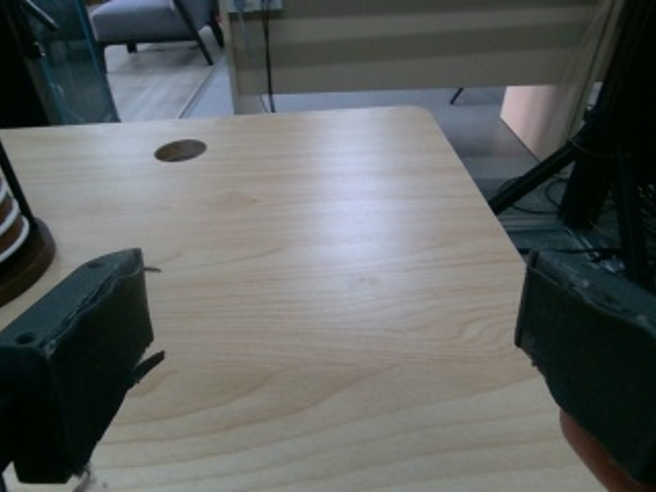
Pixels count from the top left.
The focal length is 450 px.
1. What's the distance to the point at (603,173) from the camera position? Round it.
129 centimeters
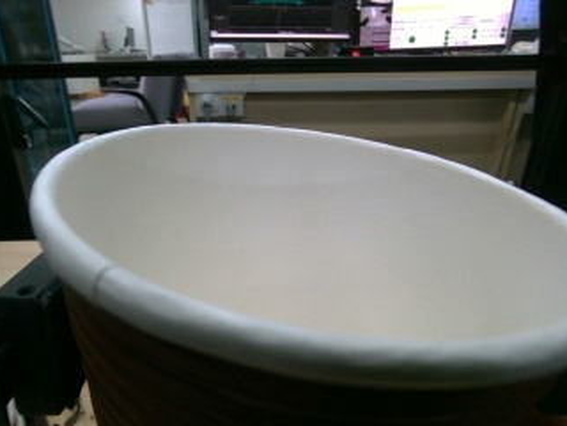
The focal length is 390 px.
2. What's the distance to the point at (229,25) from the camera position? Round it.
161 centimeters
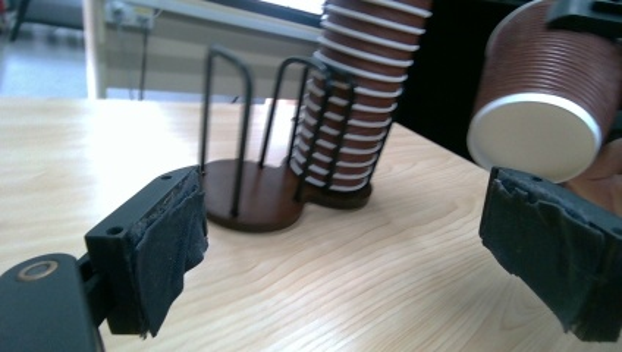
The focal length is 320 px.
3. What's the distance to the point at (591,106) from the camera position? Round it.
16 centimeters
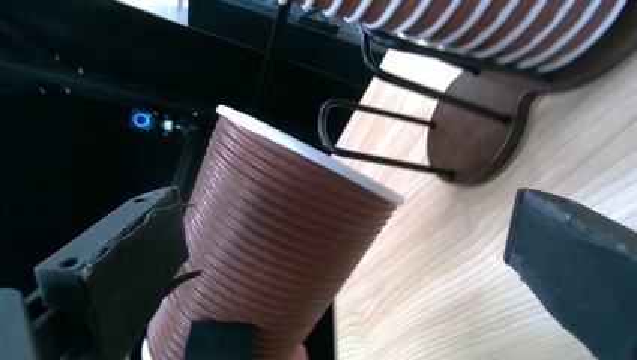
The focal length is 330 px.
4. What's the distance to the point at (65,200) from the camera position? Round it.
145 centimeters
